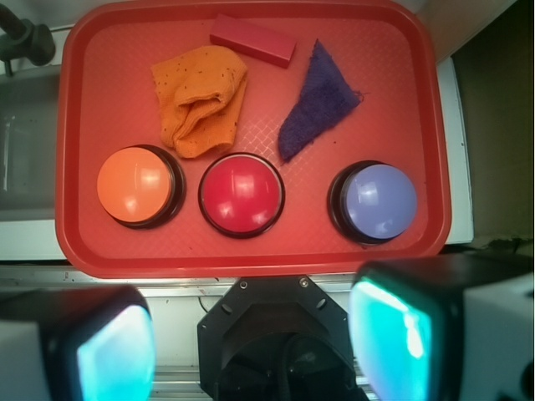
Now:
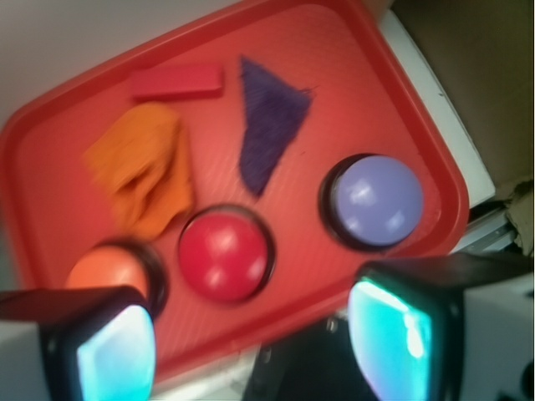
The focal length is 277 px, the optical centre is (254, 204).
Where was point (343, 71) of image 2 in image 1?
[394, 91]
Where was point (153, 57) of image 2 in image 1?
[244, 10]
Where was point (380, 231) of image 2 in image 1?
[370, 228]
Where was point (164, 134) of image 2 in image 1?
[229, 78]
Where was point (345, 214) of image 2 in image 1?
[349, 204]
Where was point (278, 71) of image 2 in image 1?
[342, 68]
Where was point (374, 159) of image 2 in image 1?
[390, 170]
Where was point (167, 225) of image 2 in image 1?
[204, 152]
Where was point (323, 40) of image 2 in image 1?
[388, 58]
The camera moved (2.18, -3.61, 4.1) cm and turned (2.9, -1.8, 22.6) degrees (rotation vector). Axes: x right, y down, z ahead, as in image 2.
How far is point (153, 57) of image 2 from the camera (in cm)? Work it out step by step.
Same point in image 1: (244, 10)
Lens distortion: too large to triangulate
Depth by eye ≈ 28.5 cm
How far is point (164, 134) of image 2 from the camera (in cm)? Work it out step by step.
Same point in image 1: (229, 78)
Lens distortion: small
Without the rotation = (229, 78) rotated by (-2.9, 1.8, -22.6) degrees = (195, 112)
Disparity in x = 195 − 164 = 31 px
Pixels from centre = 195 − 254 = -59 px
Depth = (focal length × move right − pixels from centre × move ahead) ÷ disparity = (277 × 2.18 − (-59) × 4.1) ÷ 31 = (603.86 − (-241.9)) ÷ 31 = 845.76 ÷ 31 = 27.3 cm
